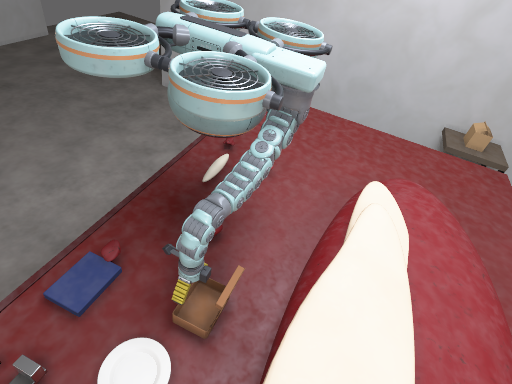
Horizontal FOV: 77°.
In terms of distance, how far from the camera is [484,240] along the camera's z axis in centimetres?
148.5

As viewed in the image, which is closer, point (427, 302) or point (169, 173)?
point (427, 302)

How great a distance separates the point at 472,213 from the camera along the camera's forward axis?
1.628 m

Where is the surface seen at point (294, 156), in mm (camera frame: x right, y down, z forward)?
(210, -194, 1744)

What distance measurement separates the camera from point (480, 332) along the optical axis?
834 millimetres

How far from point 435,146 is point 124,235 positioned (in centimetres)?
305.0

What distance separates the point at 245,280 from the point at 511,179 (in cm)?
316.0

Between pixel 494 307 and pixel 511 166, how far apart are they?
270.7 centimetres

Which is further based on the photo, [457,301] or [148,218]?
[148,218]

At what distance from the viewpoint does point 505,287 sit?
4.228 feet

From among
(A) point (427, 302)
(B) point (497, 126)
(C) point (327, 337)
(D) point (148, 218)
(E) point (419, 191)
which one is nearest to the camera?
(C) point (327, 337)

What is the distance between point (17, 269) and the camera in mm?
1901

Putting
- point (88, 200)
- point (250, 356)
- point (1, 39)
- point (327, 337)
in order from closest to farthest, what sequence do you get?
point (327, 337)
point (250, 356)
point (88, 200)
point (1, 39)

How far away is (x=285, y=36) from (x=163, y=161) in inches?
81.95

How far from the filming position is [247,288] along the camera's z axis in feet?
3.568

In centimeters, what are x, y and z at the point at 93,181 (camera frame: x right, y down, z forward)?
(-130.0, -8.4, 255.3)

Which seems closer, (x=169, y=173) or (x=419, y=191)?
(x=419, y=191)

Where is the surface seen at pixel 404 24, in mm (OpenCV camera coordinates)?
(1248, -1408, 2681)

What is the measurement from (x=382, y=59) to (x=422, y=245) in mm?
2392

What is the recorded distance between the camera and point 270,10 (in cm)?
302.8

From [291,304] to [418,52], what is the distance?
2732mm

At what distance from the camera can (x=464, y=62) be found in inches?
105.01

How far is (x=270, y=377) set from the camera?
627mm
